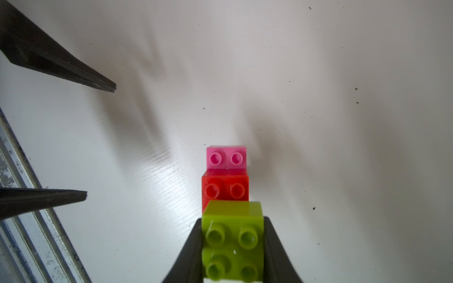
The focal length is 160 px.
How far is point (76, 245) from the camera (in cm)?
22.3
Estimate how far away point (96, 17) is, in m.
0.21
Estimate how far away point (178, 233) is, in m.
0.22
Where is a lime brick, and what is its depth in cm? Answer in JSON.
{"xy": [232, 219], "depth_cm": 7.9}
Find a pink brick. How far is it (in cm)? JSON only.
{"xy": [224, 157], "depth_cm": 11.5}
